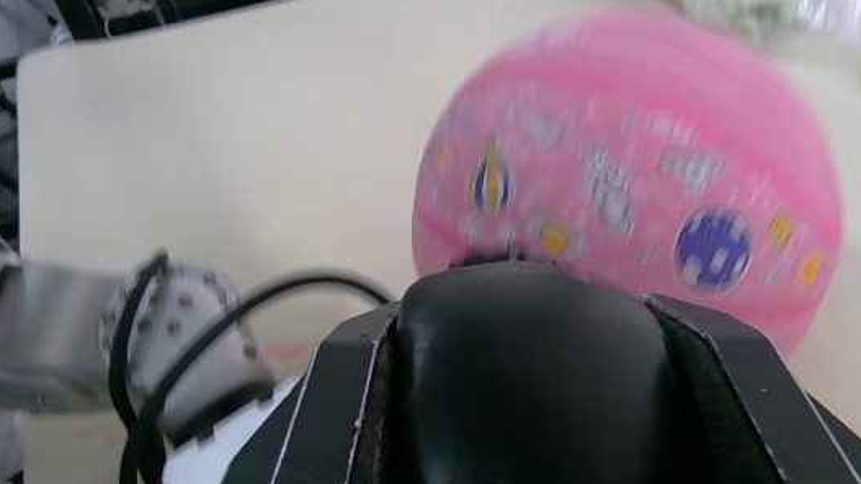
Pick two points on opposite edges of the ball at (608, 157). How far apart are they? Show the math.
Actual span ≈ 16.0 cm
Edge pixels: (438, 121), (841, 208)
Span in pixels = √((841 - 438)² + (208 - 121)²) = 412 px
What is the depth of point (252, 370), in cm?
25.5
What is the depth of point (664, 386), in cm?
7.3
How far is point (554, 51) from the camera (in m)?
0.239
